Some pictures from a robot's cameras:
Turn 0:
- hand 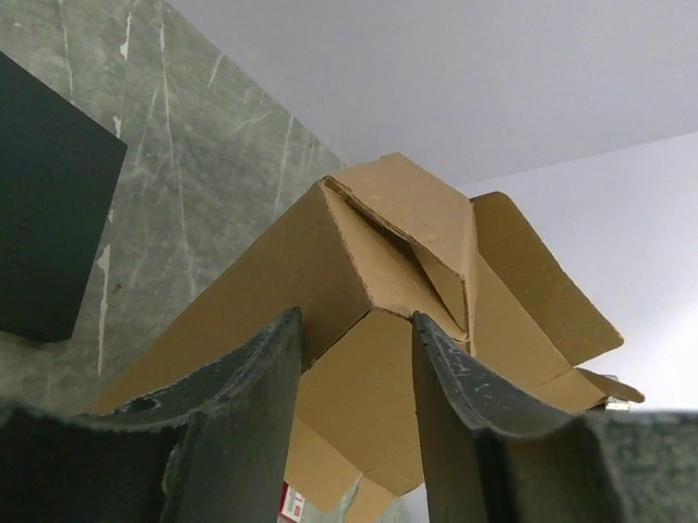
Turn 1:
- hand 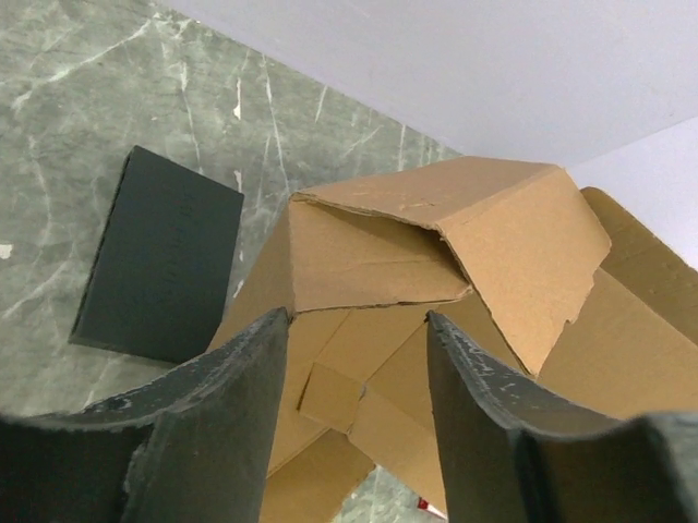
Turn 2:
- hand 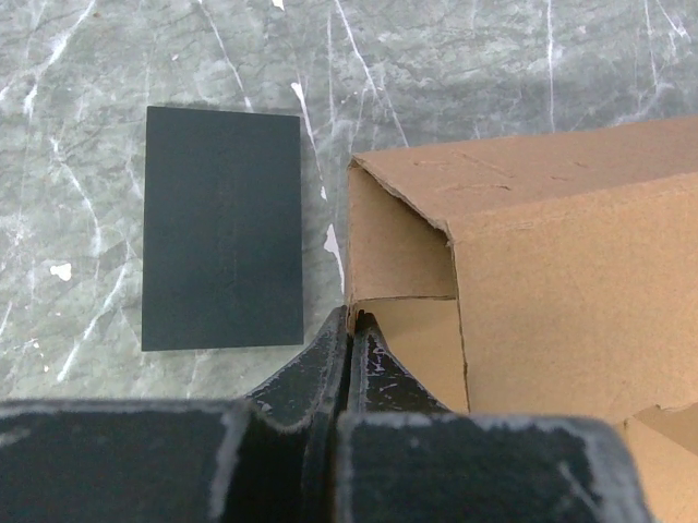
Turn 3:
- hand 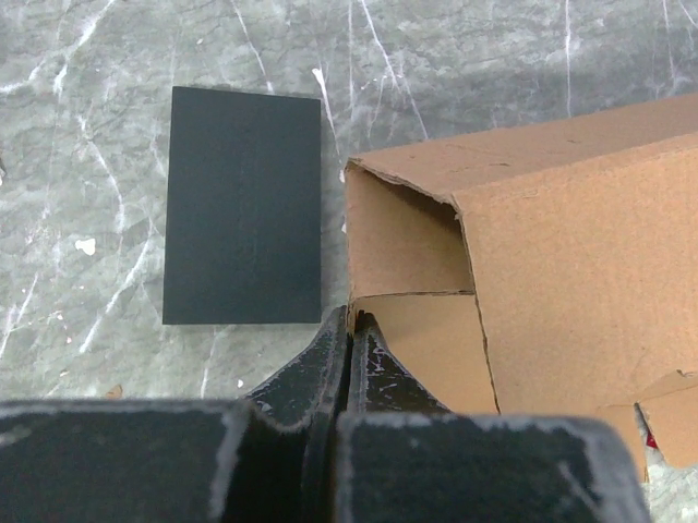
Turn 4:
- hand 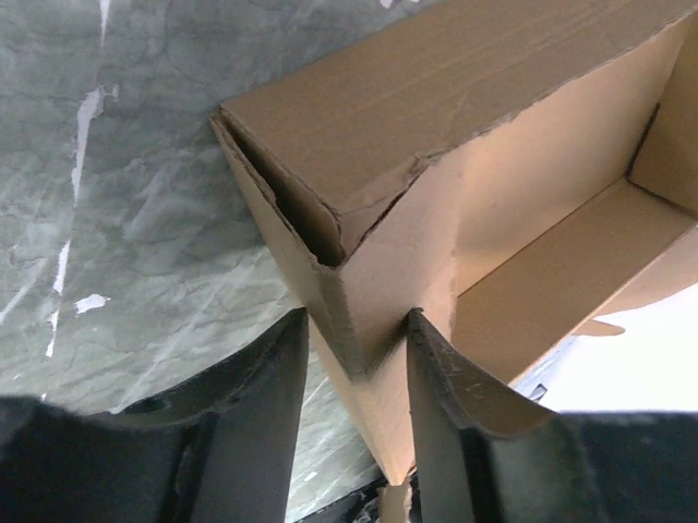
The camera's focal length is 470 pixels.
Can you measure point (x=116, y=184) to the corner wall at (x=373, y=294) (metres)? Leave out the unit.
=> 0.071
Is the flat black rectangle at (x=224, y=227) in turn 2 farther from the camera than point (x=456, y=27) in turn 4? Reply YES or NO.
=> YES
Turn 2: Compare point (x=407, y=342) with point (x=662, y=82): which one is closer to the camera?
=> point (x=407, y=342)
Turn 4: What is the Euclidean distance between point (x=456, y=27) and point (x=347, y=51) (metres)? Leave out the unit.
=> 0.031
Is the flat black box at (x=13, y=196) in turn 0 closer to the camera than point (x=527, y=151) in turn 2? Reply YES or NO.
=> NO
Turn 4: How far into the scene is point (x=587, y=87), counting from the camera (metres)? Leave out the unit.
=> 0.200
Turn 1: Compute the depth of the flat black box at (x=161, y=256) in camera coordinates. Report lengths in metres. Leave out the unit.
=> 0.375
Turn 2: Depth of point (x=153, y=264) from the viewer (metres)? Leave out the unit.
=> 0.303
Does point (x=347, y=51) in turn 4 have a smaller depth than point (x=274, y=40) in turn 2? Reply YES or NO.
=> YES
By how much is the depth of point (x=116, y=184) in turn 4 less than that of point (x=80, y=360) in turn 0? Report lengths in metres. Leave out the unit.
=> 0.218
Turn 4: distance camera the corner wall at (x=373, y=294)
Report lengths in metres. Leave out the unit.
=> 0.116
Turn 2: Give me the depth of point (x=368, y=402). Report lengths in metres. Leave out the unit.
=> 0.078
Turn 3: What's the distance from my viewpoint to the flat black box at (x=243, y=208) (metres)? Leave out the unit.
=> 0.318
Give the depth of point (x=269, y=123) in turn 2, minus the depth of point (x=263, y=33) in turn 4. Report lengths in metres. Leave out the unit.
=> 0.208
